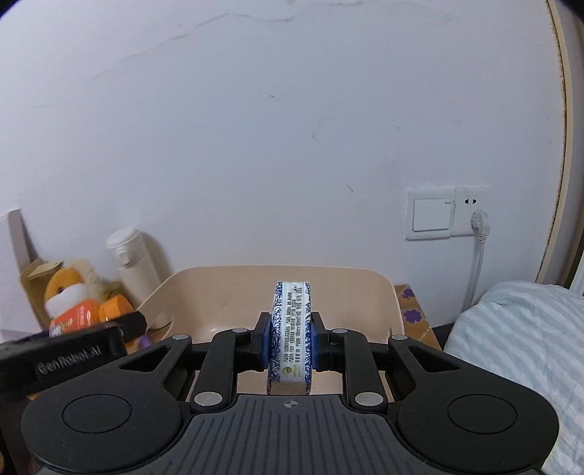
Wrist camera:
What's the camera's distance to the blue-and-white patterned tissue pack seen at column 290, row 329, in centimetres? 11.5 cm or so.
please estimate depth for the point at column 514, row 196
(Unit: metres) Somewhere near 0.373 m.
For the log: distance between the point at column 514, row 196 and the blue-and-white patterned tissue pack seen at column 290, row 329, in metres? I'd say 0.512 m.
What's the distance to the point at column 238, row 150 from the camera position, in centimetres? Looks like 35.9 cm.
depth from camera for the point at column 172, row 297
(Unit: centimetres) 36.6 cm.
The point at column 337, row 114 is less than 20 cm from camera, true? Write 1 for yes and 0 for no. 0
